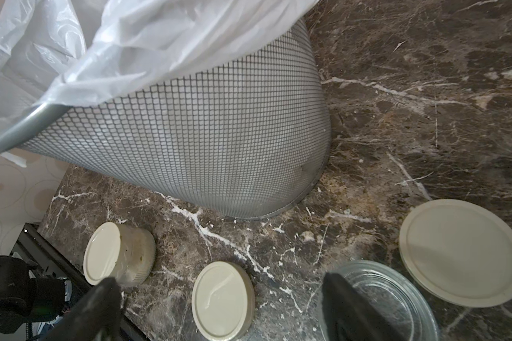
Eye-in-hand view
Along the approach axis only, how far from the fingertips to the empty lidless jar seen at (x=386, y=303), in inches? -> 3.4in
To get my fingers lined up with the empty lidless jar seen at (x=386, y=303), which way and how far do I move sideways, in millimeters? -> 151mm right
